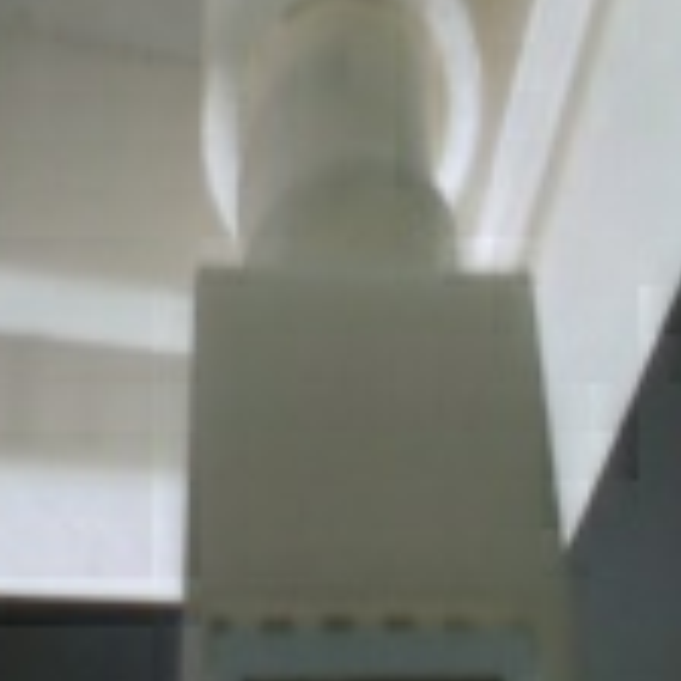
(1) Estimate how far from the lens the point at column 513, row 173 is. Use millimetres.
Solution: About 120 mm
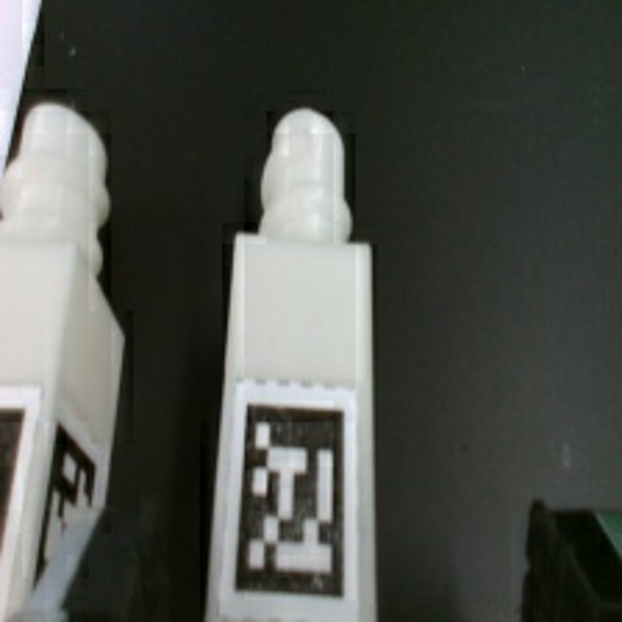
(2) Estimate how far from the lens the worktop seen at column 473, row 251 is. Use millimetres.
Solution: About 132 mm
